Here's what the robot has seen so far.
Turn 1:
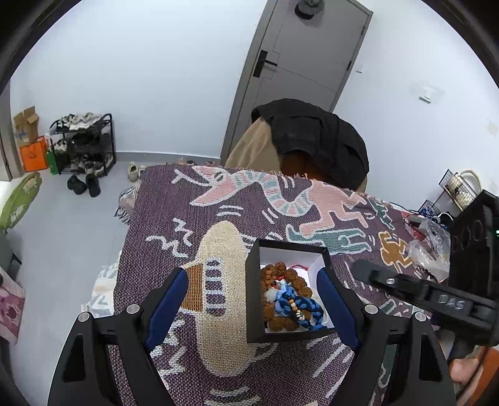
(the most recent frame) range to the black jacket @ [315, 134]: 57.4 cm.
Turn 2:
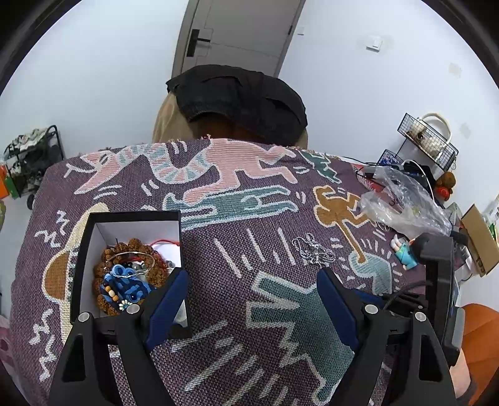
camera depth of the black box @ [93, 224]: 15.3 cm.
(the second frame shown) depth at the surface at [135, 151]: 29.8 cm.
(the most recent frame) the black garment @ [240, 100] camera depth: 52.0 cm.
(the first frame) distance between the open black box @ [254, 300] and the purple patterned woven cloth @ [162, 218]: 18.8 cm.
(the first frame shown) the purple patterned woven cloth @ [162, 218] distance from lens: 27.8 cm.
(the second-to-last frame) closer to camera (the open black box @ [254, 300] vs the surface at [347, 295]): The surface at [347, 295].
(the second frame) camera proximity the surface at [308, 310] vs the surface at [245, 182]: The surface at [308, 310].
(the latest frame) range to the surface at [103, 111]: 99.1 cm.
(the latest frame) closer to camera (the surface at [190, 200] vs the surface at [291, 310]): The surface at [291, 310].
